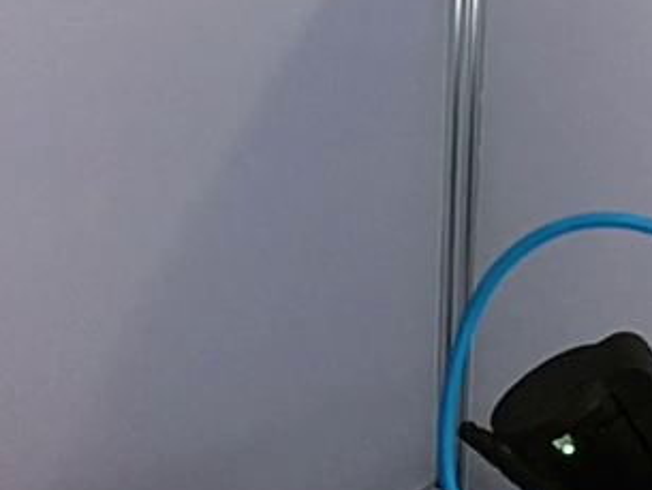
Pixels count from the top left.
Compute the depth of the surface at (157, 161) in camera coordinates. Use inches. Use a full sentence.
The surface at (157, 161) sits 25.3 inches from the camera.
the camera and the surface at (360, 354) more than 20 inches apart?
Yes.
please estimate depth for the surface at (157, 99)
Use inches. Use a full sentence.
The depth of the surface at (157, 99) is 24.6 inches.
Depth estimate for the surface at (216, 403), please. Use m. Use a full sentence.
Relative to the camera, the surface at (216, 403) sits at a depth of 0.736 meters.
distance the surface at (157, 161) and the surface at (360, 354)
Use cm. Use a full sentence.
The distance from the surface at (157, 161) to the surface at (360, 354) is 34.7 centimeters.
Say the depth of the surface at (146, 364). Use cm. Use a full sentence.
The surface at (146, 364) sits 67.6 centimeters from the camera.
